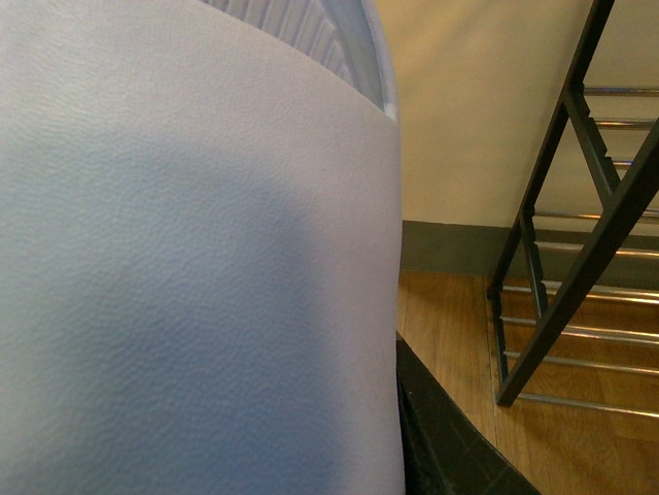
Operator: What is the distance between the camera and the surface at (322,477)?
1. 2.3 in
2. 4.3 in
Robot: 1
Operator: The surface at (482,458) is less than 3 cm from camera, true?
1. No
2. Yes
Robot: 1
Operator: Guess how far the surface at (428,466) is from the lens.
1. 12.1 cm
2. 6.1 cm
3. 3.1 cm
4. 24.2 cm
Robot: 2
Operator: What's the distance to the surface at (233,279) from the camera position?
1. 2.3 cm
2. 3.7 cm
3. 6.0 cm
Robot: 3
